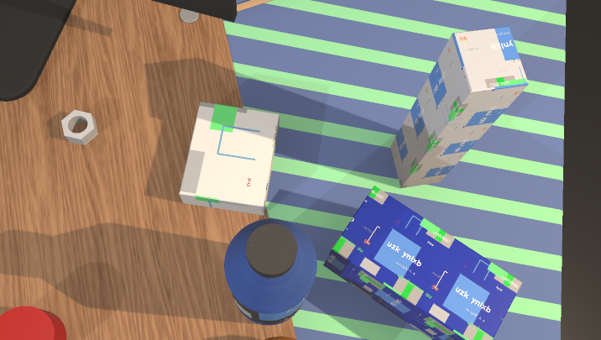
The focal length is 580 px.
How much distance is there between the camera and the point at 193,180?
0.487 m

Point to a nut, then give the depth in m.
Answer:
[74, 121], 0.523 m

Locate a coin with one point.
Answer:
(189, 16)

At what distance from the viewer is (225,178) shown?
0.489 m

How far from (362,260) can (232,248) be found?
0.348 feet

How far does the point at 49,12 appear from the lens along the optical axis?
555mm

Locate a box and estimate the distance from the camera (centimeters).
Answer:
(423, 274), 43.0 centimeters

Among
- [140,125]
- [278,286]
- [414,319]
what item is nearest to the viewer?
[278,286]

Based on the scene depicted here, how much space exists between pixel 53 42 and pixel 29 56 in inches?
0.98

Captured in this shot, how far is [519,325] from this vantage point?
0.492 m

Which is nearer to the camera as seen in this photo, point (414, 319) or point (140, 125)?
point (414, 319)

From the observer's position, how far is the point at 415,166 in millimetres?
472

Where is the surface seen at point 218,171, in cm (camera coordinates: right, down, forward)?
(-6.9, 0.1, 49.1)

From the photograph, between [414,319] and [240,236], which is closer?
[240,236]

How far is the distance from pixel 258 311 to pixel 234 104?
22.8 centimetres

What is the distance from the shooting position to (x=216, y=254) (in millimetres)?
497

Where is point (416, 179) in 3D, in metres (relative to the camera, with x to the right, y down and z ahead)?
(0.103, 0.008, 0.506)

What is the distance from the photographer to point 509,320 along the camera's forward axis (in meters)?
0.493

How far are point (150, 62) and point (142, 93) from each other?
0.110 feet

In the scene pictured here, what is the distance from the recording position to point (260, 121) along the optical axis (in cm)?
50.8
